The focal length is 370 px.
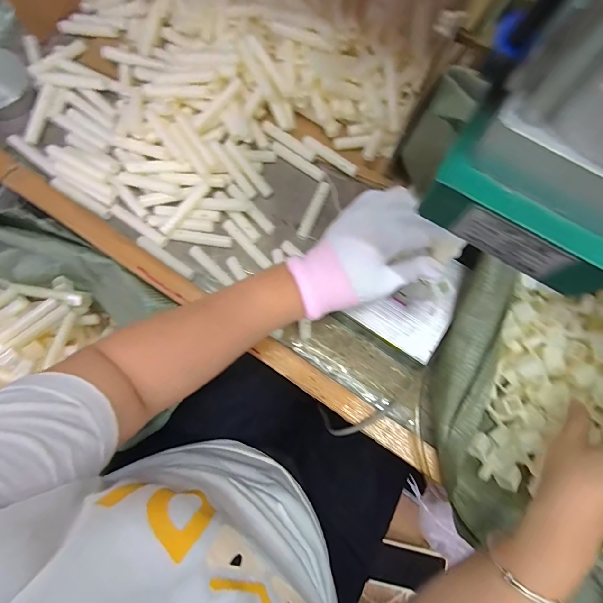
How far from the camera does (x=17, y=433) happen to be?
222 mm

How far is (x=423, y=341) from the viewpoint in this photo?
0.395 m

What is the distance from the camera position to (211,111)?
46.0 centimetres

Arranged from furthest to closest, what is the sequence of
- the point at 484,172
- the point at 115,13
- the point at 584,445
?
the point at 115,13
the point at 584,445
the point at 484,172

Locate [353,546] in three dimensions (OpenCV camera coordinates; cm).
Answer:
(6.4, 30.3, 46.1)

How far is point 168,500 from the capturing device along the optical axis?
24.7 cm

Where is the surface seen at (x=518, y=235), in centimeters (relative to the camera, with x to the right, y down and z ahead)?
(9.7, -3.0, 16.7)

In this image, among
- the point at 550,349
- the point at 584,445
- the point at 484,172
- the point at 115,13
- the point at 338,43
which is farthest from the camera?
the point at 115,13

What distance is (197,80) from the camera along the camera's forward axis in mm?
465

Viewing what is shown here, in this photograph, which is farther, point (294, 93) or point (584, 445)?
point (294, 93)

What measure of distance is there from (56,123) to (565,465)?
68.3 cm

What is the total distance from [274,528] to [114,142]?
0.474 meters

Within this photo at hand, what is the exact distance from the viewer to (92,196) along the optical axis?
45.7cm

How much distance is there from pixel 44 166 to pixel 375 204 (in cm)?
42.9

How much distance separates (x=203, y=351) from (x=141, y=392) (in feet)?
0.209

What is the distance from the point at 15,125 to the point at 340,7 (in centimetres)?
43.8

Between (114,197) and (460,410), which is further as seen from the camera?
(114,197)

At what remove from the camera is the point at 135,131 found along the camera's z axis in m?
0.465

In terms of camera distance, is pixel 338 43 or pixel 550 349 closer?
pixel 550 349

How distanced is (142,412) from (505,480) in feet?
1.223

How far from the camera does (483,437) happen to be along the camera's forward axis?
0.404 metres

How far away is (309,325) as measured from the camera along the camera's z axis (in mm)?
431

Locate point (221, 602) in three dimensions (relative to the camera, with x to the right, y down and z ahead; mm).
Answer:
(-47, 175, 218)
